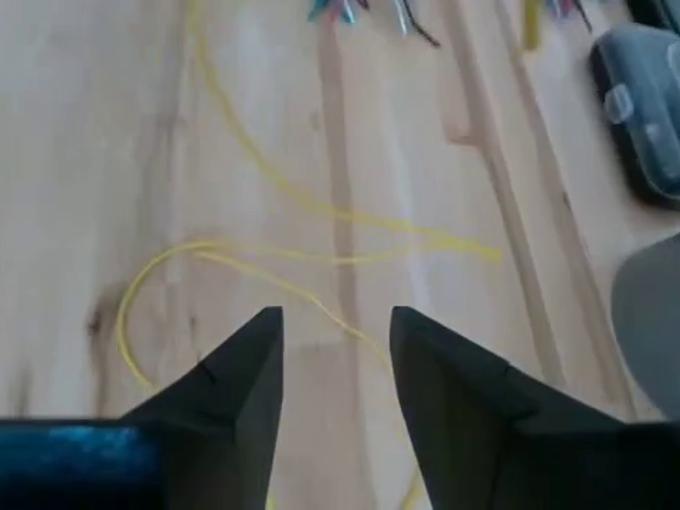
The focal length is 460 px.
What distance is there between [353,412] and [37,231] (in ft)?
0.599

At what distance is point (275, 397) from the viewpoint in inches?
3.37

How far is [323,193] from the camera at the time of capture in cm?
27.5

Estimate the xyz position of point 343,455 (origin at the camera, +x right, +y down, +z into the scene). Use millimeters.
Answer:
(1, 96, 221)

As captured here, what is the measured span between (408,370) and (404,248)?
7.27 inches

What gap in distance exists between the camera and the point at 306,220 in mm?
265

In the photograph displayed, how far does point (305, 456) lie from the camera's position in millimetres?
216

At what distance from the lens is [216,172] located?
26.0 centimetres

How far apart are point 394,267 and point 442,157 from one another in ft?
0.299

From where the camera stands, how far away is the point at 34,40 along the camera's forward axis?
0.843 ft

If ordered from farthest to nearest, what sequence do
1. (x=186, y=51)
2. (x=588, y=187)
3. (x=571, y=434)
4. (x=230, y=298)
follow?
(x=588, y=187) → (x=186, y=51) → (x=230, y=298) → (x=571, y=434)

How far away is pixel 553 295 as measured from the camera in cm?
29.6

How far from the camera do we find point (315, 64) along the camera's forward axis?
31.3 cm

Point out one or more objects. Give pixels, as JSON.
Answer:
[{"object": "thin yellow cord", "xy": [257, 269]}]

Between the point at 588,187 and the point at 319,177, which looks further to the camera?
the point at 588,187

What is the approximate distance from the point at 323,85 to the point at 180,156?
0.111 metres

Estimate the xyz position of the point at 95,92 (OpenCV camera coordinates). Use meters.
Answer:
(-0.144, -0.095, 0.256)

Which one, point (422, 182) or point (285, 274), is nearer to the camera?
point (285, 274)
